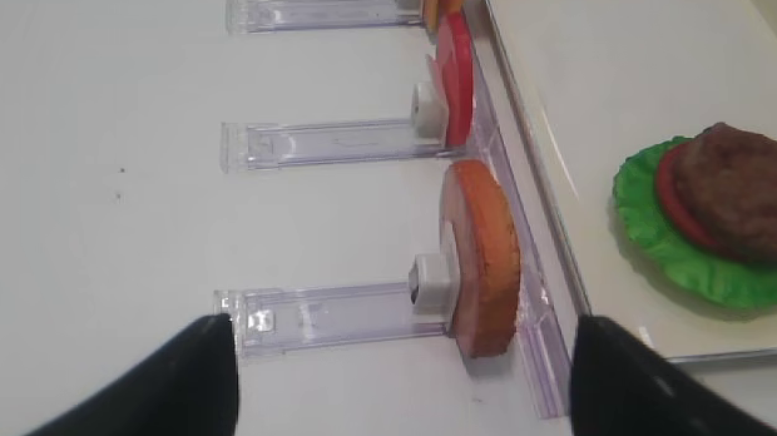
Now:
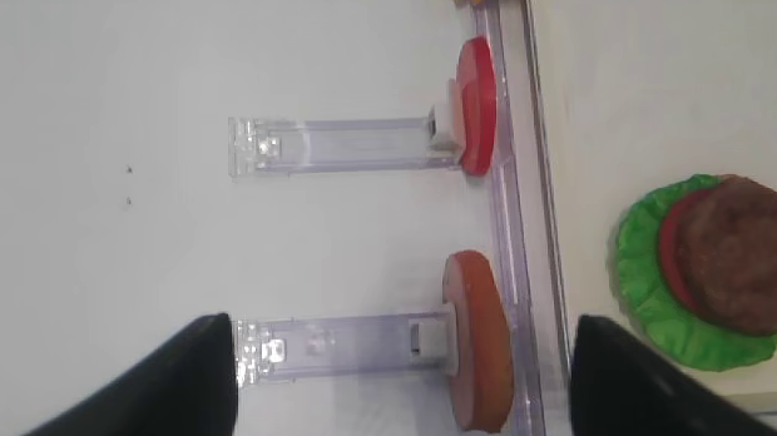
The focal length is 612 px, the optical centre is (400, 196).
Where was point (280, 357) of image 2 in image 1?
[268, 327]
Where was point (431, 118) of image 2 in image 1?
[414, 99]
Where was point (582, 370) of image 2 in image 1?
on the gripper
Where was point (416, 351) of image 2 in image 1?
[417, 290]
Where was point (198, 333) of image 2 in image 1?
on the gripper
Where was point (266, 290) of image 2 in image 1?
[254, 265]
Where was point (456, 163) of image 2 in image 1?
[443, 147]
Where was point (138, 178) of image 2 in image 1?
[130, 174]
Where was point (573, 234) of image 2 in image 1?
[570, 206]
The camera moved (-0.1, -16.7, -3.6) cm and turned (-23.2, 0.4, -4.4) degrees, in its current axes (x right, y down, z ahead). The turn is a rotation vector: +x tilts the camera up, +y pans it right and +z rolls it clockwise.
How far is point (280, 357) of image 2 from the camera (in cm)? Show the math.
In image 1: (268, 327)
Lens distortion: small
With the camera's turn undone = (268, 327) rotated by (23.2, -0.4, 4.4) degrees = (263, 65)
Shift in y = 65 - 357 = -292 px
Pixels from centre = 65 - 196 = -131 px
Depth = (focal length * move down - pixels from centre * move ahead) / shift = (612 * (-16.7) - (-131) * (-3.6)) / (-292) = (-10220.4 - 471.6) / (-292) = -10692 / (-292) = 36.6 cm
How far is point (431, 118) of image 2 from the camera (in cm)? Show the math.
In image 1: (414, 99)
Lens distortion: small
With the camera's turn undone = (414, 99) rotated by (23.2, -0.4, 4.4) degrees = (431, -188)
Shift in y = -188 - 118 = -306 px
Pixels from centre = -188 - 196 = -384 px
Depth = (focal length * move down - pixels from centre * move ahead) / shift = (612 * (-16.7) - (-384) * (-3.6)) / (-306) = (-10220.4 - 1382.4) / (-306) = -11602.8 / (-306) = 37.9 cm
